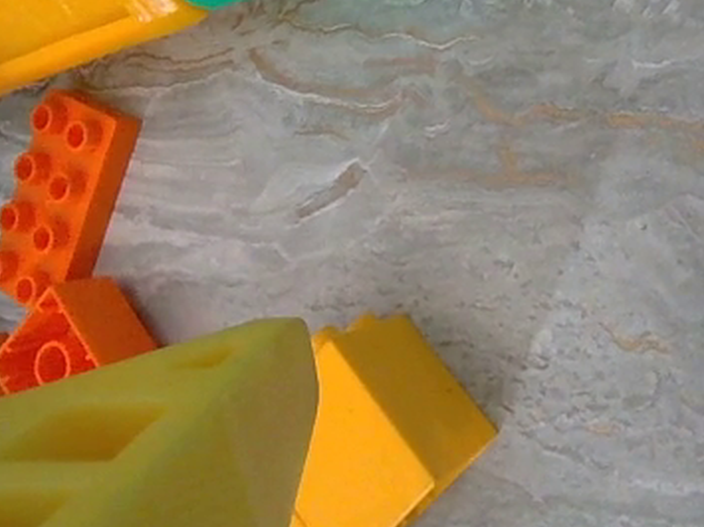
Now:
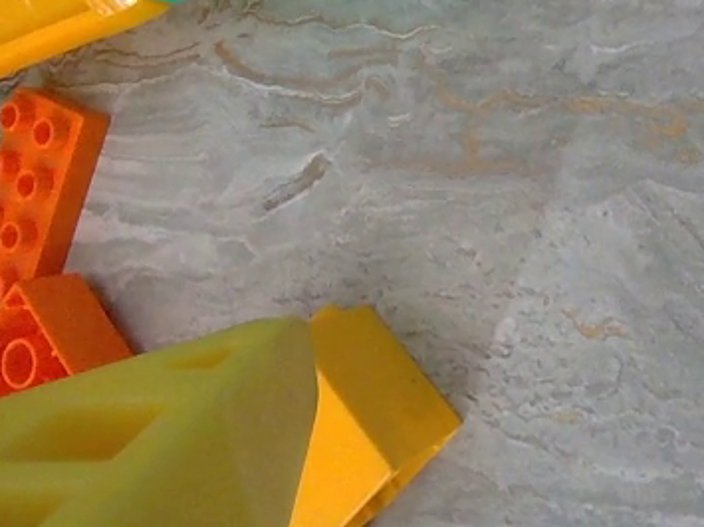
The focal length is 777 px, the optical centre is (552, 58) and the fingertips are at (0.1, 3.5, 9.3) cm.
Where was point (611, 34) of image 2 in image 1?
[652, 50]
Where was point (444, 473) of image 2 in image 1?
[478, 483]
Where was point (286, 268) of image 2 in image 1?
[320, 275]
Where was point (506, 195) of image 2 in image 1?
[544, 207]
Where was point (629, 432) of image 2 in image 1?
[666, 446]
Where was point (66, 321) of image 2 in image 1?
[97, 324]
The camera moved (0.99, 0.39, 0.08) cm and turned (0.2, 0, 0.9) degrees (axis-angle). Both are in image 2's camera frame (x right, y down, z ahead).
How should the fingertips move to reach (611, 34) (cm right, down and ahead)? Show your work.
Match in image 1: (652, 50)
Lens distortion: small
Corrected for the turn = (652, 50) rotated by (-0.2, 0, -0.9) degrees = (652, 51)
Parallax in x = 652 - 611 = 41 px
Pixels from centre = 652 - 552 = 100 px
Depth = (focal length · move right - pixels from centre · move ahead) / parallax = (777 · 0.99 - 100 · 0.08) / 41 = (769.23 - 8) / 41 = 761.23 / 41 = 18.6 cm
Right of the camera = (x - centre x) · depth / focal length = (611 - 552) · 18.6 / 777 = 1.4 cm
Down from the camera = (y - centre y) · depth / focal length = (34 - 58) · 18.6 / 777 = -0.6 cm
From the fingertips = (right, down, depth) - fingertips = (1.4, -0.6, 18.6) - (0.1, 3.5, 9.3) = (1.3, -4.1, 9.3) cm
Would closing now pinch that exact spot? no
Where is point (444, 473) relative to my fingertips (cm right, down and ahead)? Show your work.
Match in image 1: (478, 483)
Lens distortion: small
Corrected for the turn = (478, 483) rotated by (-0.2, 0, -0.9) degrees = (485, 488)
Parallax in x = 485 - 444 = 41 px
Pixels from centre = 485 - 552 = -67 px
Depth = (focal length · move right - pixels from centre · move ahead) / parallax = (777 · 0.99 - (-67) · 0.08) / 41 = (769.23 - (-5.36)) / 41 = 774.59 / 41 = 18.9 cm
Right of the camera = (x - centre x) · depth / focal length = (444 - 552) · 18.9 / 777 = -2.6 cm
Down from the camera = (y - centre y) · depth / focal length = (473 - 58) · 18.9 / 777 = 10.1 cm
From the fingertips = (right, down, depth) - fingertips = (-2.6, 10.1, 18.9) - (0.1, 3.5, 9.3) = (-2.7, 6.6, 9.6) cm
Would closing now pinch that exact spot? no
